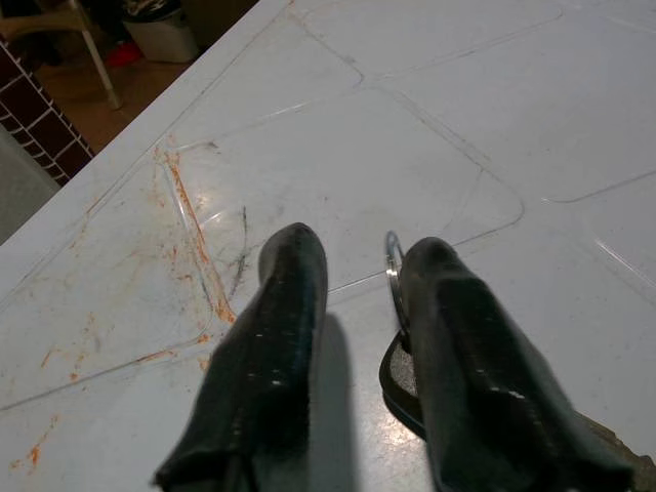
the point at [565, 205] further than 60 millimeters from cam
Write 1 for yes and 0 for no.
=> 1
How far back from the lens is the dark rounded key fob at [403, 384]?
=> 101 millimeters
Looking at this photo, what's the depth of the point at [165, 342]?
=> 125 millimeters
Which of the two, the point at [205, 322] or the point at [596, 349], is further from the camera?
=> The point at [205, 322]
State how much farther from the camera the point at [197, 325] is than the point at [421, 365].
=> 31 millimeters
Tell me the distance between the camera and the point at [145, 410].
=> 112 millimeters
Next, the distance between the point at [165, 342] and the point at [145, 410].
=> 20 millimeters
